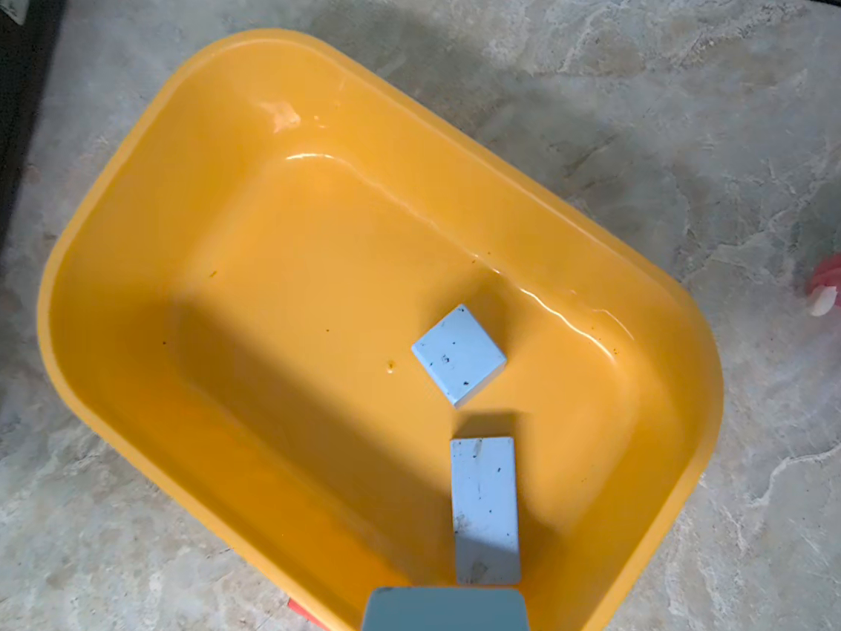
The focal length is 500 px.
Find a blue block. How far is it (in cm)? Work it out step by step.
Location: (480, 458)
Endpoints: (452, 513), (516, 510)
Size in pixels = sqrt((516 - 452)**2 + (513 - 510)**2) = 64 px
True size ~ 2.7 cm
Distance = focal length * true size / size in pixels = 500 * 2.7 / 64 = 21.1 cm
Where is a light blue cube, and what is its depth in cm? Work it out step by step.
Location: (460, 359)
Endpoints: (435, 326), (482, 385)
Size in pixels = sqrt((482 - 435)**2 + (385 - 326)**2) = 75 px
True size ~ 3.0 cm
Distance = focal length * true size / size in pixels = 500 * 3.0 / 75 = 20.0 cm
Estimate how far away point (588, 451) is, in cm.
22.8
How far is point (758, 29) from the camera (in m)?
0.242
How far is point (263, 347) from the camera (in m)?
0.244
